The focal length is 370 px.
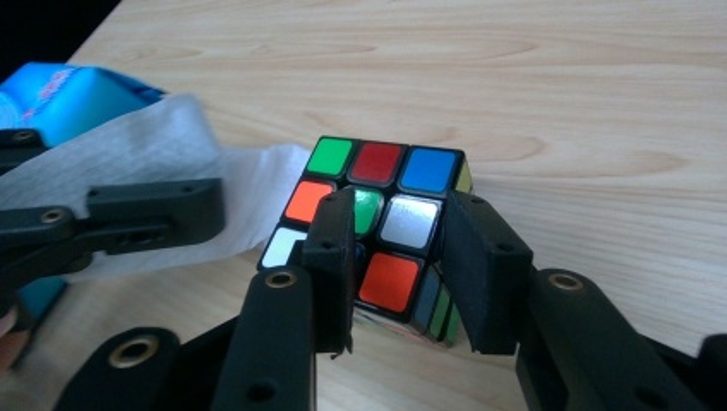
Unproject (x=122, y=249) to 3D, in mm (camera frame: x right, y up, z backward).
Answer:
(-75, -14, -115)

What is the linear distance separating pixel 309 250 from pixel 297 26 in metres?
0.269

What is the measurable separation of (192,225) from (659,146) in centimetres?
18.0

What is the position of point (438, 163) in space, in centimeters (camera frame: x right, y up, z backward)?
(2.0, 1.1, -10.0)

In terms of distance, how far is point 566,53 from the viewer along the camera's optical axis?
187mm

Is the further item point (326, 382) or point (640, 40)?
point (640, 40)

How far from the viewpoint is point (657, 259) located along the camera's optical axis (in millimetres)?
131

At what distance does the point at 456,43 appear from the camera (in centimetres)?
21.9

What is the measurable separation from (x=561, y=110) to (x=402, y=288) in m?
0.135

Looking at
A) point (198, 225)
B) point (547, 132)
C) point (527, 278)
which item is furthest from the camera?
point (547, 132)

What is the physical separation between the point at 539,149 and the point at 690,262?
6.9 centimetres

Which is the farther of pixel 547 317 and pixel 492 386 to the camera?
pixel 492 386

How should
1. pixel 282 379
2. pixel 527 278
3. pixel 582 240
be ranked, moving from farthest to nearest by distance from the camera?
1. pixel 582 240
2. pixel 527 278
3. pixel 282 379

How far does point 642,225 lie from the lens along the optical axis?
0.138 meters

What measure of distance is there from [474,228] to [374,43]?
204 mm

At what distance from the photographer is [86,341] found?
0.212 m

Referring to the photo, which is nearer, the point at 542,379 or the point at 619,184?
the point at 542,379

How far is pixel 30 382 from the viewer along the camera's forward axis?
21.3cm

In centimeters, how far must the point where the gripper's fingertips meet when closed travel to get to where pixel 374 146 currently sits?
2.5

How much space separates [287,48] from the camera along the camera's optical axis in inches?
11.12

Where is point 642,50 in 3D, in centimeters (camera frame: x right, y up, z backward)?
(13.0, 7.2, -17.3)

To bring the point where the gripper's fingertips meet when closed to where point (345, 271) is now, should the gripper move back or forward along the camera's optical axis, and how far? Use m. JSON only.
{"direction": "back", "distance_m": 0.040}

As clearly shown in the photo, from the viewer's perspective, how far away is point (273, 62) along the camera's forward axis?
280 millimetres

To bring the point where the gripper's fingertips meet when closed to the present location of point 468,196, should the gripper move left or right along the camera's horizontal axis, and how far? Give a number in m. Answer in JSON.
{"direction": "right", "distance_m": 0.017}

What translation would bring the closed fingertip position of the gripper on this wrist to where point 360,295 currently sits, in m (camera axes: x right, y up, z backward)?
(-0.009, -0.015, 0.023)

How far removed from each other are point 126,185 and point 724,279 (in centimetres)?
19.6

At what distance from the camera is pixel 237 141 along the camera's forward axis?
250 millimetres
